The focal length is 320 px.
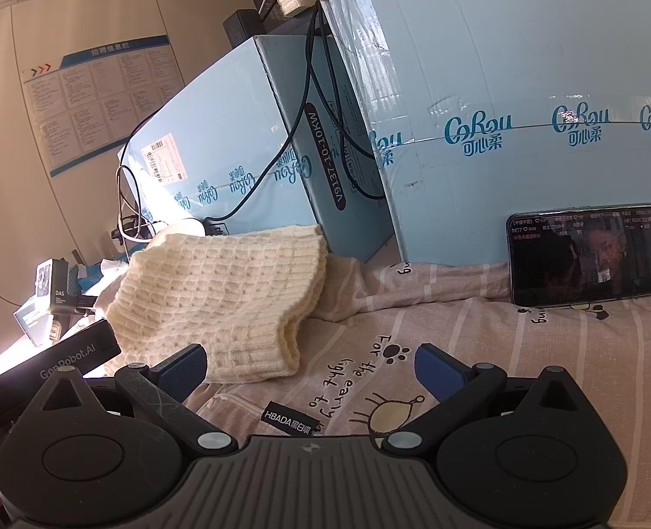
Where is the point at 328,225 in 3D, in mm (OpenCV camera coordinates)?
(3, -40, 330)

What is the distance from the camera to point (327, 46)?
29.6 cm

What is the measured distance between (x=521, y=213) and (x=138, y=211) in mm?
634

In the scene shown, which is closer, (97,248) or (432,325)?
(432,325)

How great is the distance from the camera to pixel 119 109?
162.2 centimetres

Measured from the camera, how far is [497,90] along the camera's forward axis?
7.23 inches

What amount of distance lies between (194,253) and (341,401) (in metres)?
0.239

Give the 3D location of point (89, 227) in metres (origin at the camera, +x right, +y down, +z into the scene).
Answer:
(-1.388, -0.224, 1.532)

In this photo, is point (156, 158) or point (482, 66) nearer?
point (482, 66)

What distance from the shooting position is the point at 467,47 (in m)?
0.176

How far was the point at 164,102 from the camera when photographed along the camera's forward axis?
1.884 meters

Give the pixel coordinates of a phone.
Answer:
[589,254]

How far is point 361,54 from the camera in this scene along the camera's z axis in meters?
0.208

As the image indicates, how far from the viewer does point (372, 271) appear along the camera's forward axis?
0.989ft

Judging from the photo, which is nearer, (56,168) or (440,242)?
(440,242)

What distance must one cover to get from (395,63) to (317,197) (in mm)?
152

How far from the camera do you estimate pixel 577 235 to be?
7.69 inches

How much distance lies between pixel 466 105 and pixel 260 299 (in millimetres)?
236
